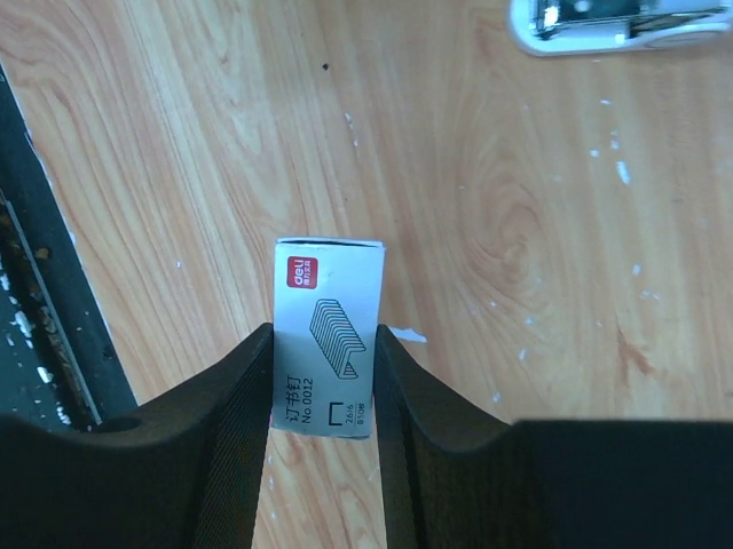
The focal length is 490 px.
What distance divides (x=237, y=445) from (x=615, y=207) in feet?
0.539

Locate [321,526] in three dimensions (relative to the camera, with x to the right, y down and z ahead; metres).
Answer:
(-0.020, 0.112, 0.218)

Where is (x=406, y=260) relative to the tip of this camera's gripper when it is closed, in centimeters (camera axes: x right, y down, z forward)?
(2.8, -2.4, 4.4)

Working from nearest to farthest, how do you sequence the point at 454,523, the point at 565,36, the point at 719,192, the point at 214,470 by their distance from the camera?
the point at 454,523 → the point at 214,470 → the point at 565,36 → the point at 719,192

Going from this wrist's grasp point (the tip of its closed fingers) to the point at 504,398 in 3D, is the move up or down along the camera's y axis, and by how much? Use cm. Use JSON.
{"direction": "down", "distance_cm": 3.3}

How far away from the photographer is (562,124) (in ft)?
0.598

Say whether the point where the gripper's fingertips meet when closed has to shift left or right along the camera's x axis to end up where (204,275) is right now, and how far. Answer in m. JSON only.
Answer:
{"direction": "left", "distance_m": 0.051}

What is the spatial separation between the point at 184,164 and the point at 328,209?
57 millimetres

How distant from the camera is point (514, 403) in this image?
0.678 ft

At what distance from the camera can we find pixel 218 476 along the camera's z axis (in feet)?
0.252

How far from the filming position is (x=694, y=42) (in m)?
0.177

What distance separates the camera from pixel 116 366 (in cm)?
22.2

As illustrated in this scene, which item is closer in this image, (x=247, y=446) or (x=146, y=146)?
(x=247, y=446)

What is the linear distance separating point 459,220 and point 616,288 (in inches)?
2.68

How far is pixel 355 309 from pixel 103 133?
4.84 inches

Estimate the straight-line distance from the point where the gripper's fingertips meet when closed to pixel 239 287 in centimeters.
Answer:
6.0

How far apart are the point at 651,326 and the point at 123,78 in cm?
22.4

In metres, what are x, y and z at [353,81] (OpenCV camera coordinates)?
(-0.005, -0.070, 0.178)

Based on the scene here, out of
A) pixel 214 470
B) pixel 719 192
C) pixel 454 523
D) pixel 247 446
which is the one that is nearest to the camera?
pixel 454 523

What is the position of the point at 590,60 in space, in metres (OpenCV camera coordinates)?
(0.079, -0.076, 0.177)

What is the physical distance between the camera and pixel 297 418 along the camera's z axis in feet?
0.447

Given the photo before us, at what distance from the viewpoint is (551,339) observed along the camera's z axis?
20.1 cm

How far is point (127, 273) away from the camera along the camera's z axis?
191 mm

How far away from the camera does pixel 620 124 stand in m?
0.183

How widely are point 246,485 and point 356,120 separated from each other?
130mm

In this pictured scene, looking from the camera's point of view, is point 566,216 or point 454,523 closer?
point 454,523
